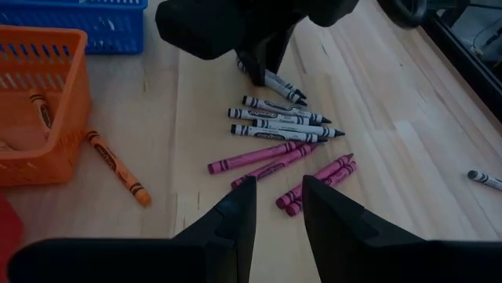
in the cam frame, jaws up or down toward the orange tray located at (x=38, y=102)
=> up
Which way is the orange crayon from the gripper, left or right?
=> left
How far do I need to slide sideways to line up with the orange tray? Answer in inches.
=> 7.3 inches to the left
Compute the distance along the gripper's forward axis from the finger tips to the orange crayon. Answer in inches.
=> 2.9 inches
Ignoring left-right and up-down, how far ahead of the fingers along the tool axis is the orange tray? Answer in inches.
=> 4.2 inches
